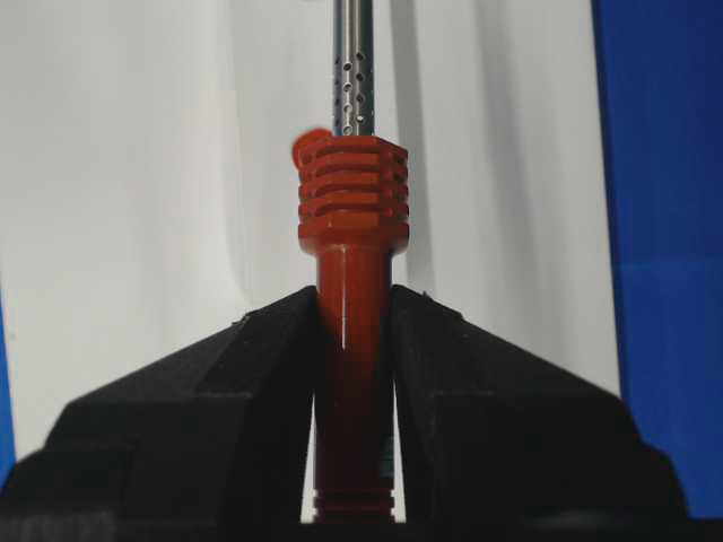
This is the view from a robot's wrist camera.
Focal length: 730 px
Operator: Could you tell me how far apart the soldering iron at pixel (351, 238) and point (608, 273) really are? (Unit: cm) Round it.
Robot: Straight-line distance, the soldering iron at pixel (351, 238) to point (608, 273): 17 cm.
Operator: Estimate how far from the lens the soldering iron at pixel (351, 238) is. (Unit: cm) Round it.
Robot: The z-distance from the camera to the soldering iron at pixel (351, 238) is 15 cm.
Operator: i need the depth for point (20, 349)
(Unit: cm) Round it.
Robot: In this image, the depth of point (20, 349) is roughly 25 cm.
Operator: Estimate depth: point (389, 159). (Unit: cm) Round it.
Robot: Relative to the camera, point (389, 159) sits at a depth of 15 cm.
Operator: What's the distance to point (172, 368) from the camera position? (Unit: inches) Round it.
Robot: Point (172, 368) has a depth from the camera of 4 in.
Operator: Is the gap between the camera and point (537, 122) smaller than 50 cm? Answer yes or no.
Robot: Yes.
